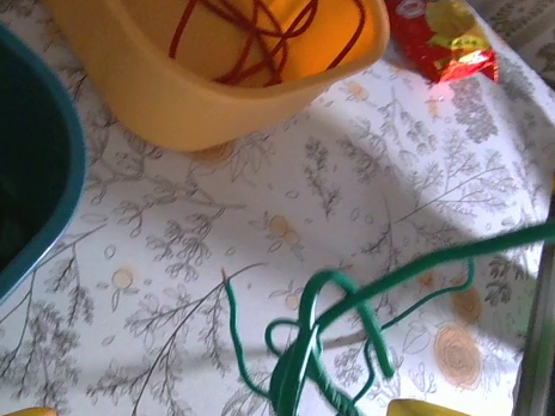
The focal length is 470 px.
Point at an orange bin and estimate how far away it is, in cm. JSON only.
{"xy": [187, 103], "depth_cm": 18.7}
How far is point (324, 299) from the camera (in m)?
0.254
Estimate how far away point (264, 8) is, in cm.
29.7
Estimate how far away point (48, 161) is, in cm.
16.6
